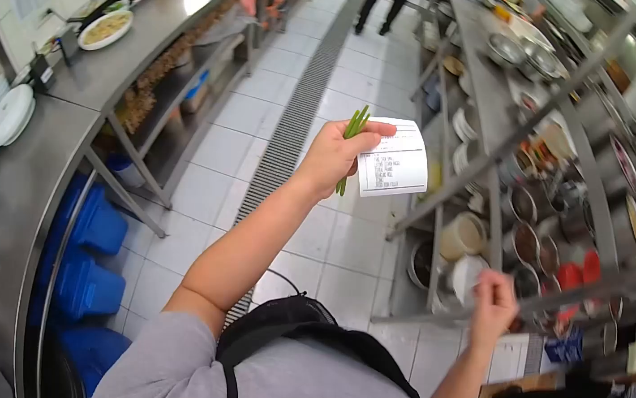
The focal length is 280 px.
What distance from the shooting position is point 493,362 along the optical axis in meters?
1.34

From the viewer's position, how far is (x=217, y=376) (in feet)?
0.57

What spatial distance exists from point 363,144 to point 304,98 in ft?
5.67

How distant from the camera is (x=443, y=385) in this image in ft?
1.06

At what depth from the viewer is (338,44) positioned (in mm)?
2220

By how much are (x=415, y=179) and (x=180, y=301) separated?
0.31m

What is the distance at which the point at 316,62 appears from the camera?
6.758 feet

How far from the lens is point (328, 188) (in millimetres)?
297

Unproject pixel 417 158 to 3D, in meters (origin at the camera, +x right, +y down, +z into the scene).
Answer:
(0.113, -0.046, 0.297)

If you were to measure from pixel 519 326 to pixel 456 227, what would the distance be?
527mm

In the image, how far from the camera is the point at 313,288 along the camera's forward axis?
53.55 inches

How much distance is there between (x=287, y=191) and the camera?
290 mm

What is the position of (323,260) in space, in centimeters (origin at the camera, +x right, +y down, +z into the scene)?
(2.8, 31.6, 140.3)

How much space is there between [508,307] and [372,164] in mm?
257

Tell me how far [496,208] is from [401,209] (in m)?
0.96

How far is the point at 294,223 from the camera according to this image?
0.31 m

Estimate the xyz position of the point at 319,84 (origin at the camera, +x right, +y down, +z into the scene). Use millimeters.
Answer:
(6, -868, 1967)

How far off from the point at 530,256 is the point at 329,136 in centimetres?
63.5
